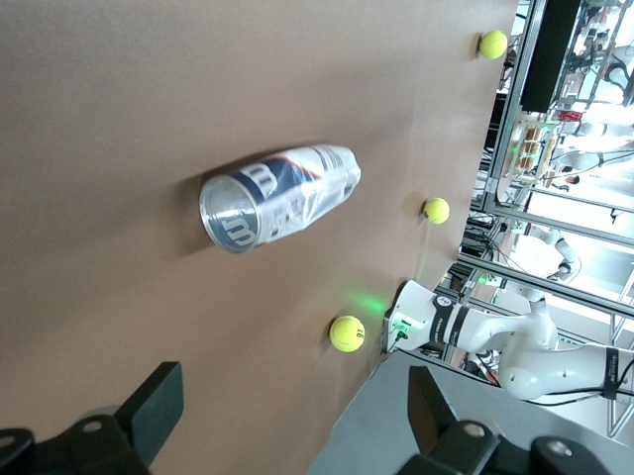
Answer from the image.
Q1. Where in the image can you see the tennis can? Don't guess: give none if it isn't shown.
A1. (282, 193)

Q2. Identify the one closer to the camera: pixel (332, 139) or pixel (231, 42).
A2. Pixel (231, 42).

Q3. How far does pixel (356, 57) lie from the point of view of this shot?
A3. Around 533 mm.

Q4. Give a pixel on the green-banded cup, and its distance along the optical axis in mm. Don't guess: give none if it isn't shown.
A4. none

